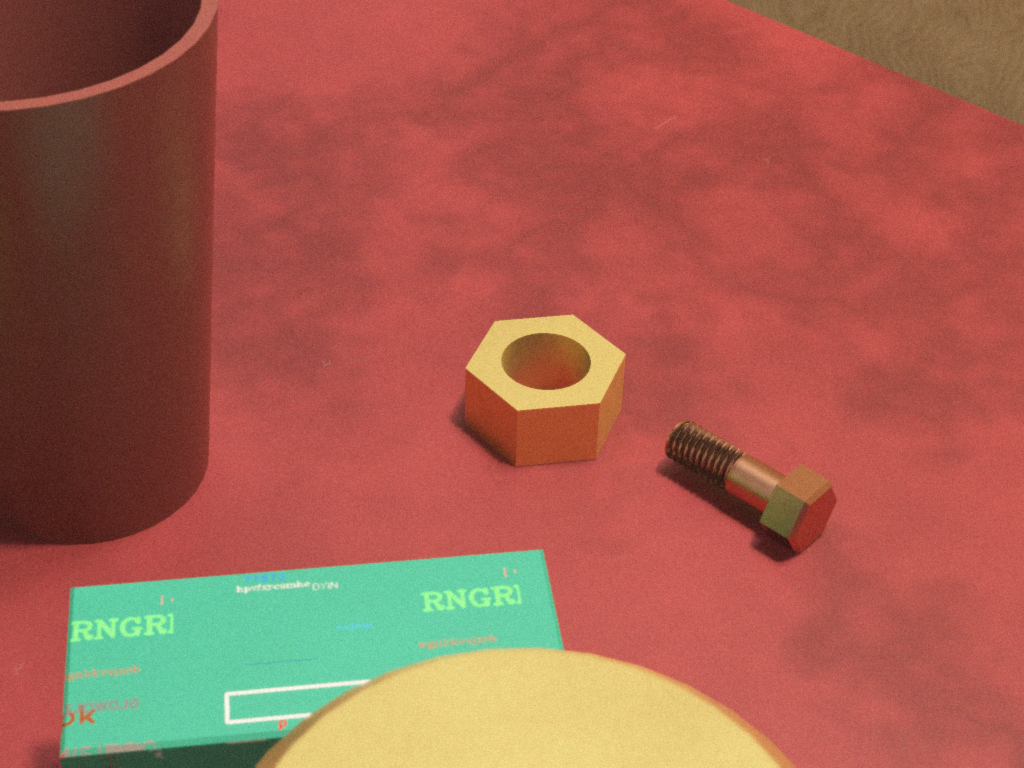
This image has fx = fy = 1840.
ok so the box at (273, 650) and the bolt at (758, 485), which one is further away from the camera in this shot
Answer in JSON.
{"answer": "bolt"}

how far apart the box at (273, 650) and the nut at (544, 365)
Report lengths in cm. Answer in JSON.
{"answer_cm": 13.9}

what is distance between the surface at (645, 62) and the bolt at (758, 485)
Report lengths in cm. Answer in JSON.
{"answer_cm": 19.8}

At what distance from the camera does the nut at (544, 365) appear? Report lengths in cm. Answer in JSON.
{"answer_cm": 43.1}

Which is farther away in this picture, the surface at (844, 597) or the surface at (542, 680)? Answer in JSON.
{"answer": "surface at (844, 597)"}

For the surface at (0, 10) and the surface at (119, 698), which is farther from the camera? Answer in JSON.
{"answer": "surface at (0, 10)"}

